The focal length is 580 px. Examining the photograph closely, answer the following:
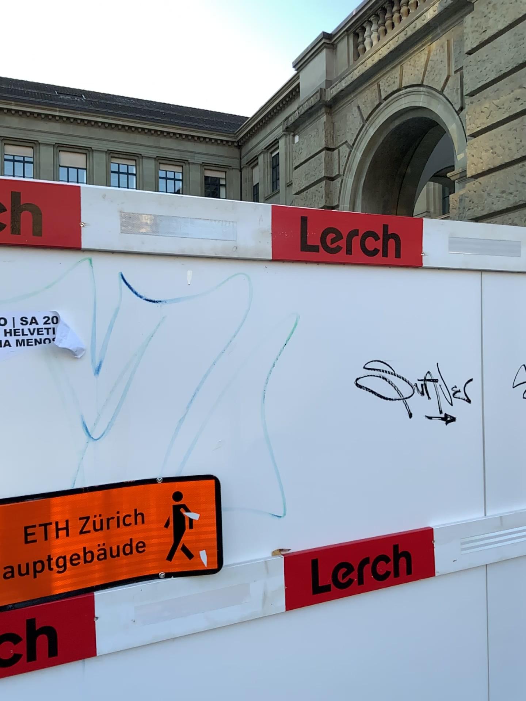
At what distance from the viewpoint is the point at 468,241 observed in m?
1.87

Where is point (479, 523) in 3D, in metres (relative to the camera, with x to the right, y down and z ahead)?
(0.70, 0.58, 1.87)

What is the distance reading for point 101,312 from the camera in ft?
4.65

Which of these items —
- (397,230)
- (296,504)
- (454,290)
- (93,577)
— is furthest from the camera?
(454,290)

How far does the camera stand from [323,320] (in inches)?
65.8

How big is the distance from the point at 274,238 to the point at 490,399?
3.02ft

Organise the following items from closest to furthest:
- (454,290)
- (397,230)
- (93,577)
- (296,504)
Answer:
(93,577) → (296,504) → (397,230) → (454,290)

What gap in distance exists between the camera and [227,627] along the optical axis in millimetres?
1522

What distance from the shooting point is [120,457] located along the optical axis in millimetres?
1432

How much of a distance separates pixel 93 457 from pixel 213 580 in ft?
1.45

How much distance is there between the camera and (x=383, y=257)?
1.74 m

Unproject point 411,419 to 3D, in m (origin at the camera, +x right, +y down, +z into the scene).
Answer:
(0.46, 0.23, 1.79)

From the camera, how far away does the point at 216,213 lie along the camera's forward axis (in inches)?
59.5

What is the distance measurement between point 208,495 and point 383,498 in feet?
1.90

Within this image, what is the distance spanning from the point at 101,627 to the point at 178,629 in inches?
7.5

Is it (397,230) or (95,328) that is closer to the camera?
(95,328)

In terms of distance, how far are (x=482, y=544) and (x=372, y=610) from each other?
1.44 feet

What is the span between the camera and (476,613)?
188 centimetres

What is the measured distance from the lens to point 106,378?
1425 mm

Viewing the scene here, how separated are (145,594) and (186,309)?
2.32ft

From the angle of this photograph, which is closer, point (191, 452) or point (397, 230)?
point (191, 452)

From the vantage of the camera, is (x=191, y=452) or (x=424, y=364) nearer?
(x=191, y=452)

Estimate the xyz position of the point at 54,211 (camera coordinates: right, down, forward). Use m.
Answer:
(-0.48, -0.30, 1.35)
